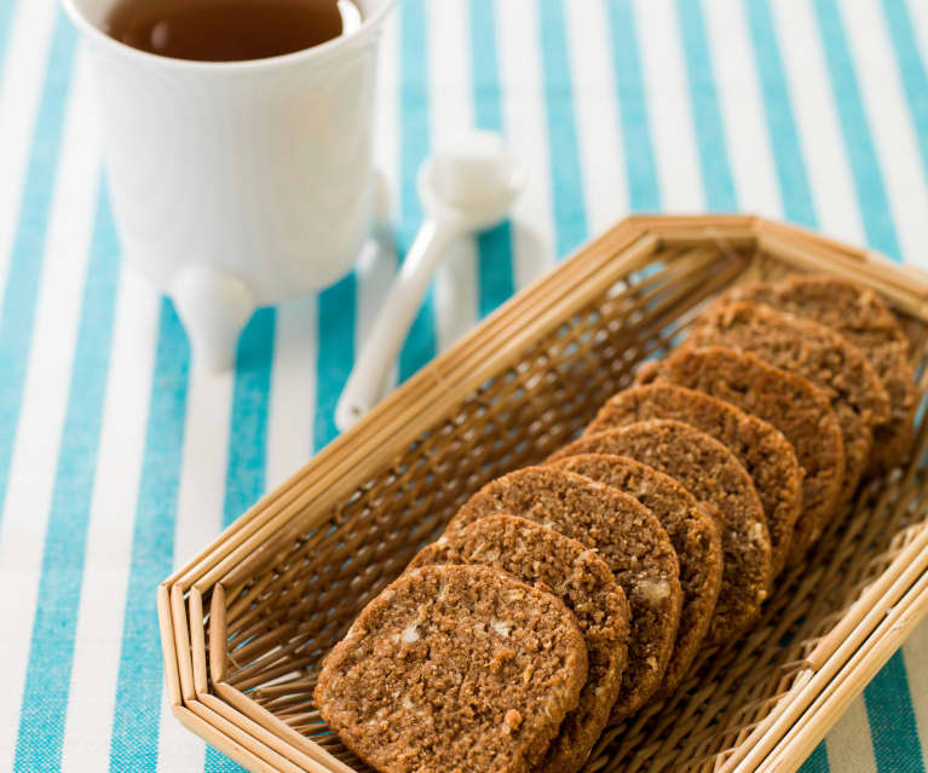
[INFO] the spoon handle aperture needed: 0.4 in.
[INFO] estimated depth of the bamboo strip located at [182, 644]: 15.0 in.
